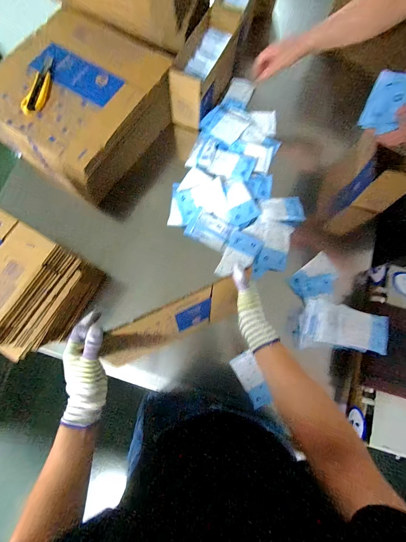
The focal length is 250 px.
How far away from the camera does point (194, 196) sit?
0.712 meters

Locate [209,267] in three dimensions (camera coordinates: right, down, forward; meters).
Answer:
(0.018, -0.012, 0.725)

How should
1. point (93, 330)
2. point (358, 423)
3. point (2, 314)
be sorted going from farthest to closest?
point (358, 423) → point (2, 314) → point (93, 330)

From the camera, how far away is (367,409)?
1.865 feet

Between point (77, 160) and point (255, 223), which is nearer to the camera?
point (77, 160)

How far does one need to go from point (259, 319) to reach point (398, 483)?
16.89 inches

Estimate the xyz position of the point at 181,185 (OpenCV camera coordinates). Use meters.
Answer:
(-0.065, -0.262, 0.756)

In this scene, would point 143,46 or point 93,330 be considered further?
point 143,46

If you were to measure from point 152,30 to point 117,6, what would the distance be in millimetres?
107

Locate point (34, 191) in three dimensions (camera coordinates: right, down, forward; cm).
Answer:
(-51.3, -24.1, 74.7)

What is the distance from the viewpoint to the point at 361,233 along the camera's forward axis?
0.827 m

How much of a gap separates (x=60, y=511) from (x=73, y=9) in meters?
1.185

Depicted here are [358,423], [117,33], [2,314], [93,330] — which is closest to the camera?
[93,330]

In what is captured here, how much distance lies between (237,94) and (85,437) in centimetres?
103.0

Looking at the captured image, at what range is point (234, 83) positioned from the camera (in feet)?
2.810

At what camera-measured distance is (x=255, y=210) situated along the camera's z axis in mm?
725

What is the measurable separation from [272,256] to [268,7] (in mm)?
1007

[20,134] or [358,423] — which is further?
[20,134]

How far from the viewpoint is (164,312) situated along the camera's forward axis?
436 mm

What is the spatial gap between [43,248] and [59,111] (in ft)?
1.409

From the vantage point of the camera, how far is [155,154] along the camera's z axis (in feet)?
2.774

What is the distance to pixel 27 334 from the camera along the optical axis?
517 mm

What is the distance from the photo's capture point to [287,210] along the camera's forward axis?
0.728m
